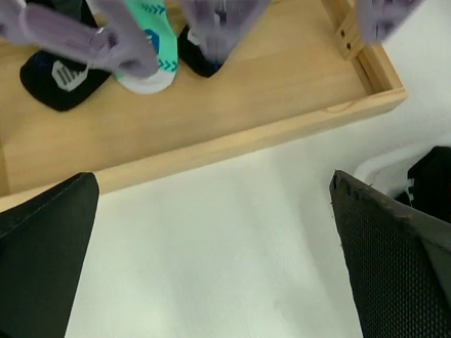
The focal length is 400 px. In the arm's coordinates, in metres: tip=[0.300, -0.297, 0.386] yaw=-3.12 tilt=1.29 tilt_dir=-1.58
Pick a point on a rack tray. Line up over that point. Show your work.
Rack tray: at (212, 104)
Where the gripper would land: (182, 267)
Error right in the image ~ 0.036 m
Error up in the image ~ 0.216 m
Image right, in the arm's axes = (cos(yaw), sin(yaw)) = (cos(-3.12), sin(-3.12)) = (-1.000, -0.022)
Image up, in the arm's axes = (-sin(yaw), cos(yaw)) = (0.022, -1.000)
Move = error right * image right + error up * image up = 0.036 * (-1.000, -0.022) + 0.216 * (0.022, -1.000) = (-0.031, -0.217) m
New position = tip + move = (0.300, -0.297) + (-0.031, -0.217) = (0.269, -0.514) m
Length of the move = sqrt((-0.031)**2 + (-0.217)**2) = 0.219 m
Lined up before the move (within 0.02 m)? 0.219 >= 0.02, so no
